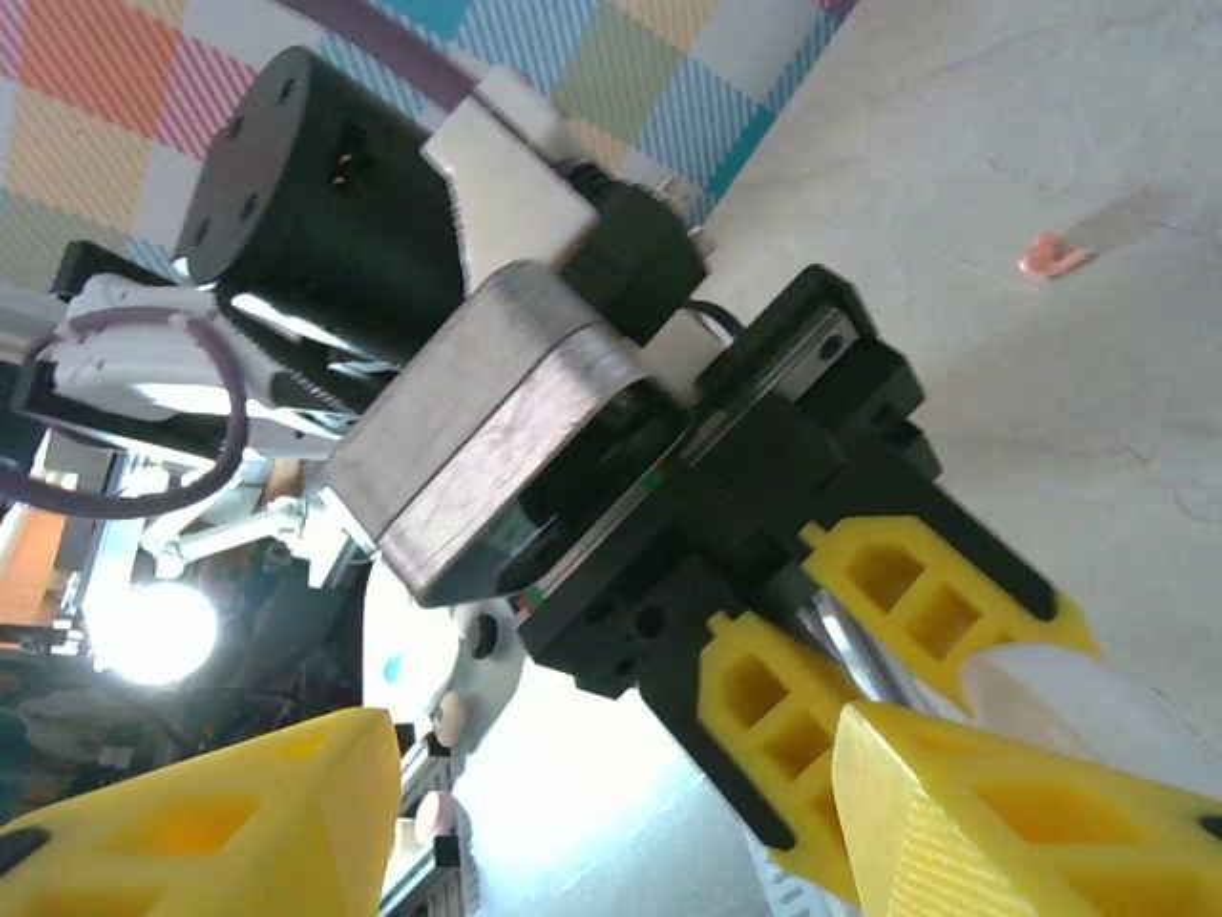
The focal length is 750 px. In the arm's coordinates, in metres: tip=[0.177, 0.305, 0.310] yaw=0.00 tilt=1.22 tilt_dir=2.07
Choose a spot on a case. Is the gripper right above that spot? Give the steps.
Case: pixel (1070, 698)
Spot straight below the gripper: right of the picture
Gap right in the picture ≈ 0.037 m (measured in the arm's xy plane; from this camera angle, the point appears left of the landing spot)
Gap up in the picture ≈ 0.004 m
Picture right, in the arm's axes = (cos(yaw), sin(yaw)) = (cos(0.00), sin(0.00)) = (1.000, 0.000)
Picture up, in the arm's axes = (-sin(yaw), cos(yaw)) = (0.000, 1.000)
Move = gap right × picture right + gap up × picture up = 0.037 × (1.000, 0.000) + 0.004 × (0.000, 1.000) = (0.037, 0.004) m
New position = tip + move = (0.177, 0.305) + (0.037, 0.004) = (0.214, 0.309) m
Distance to move = √(0.037² + 0.004²) = 0.037 m
Lined up (within 0.02 m)? 0.037 ≥ 0.02, so no
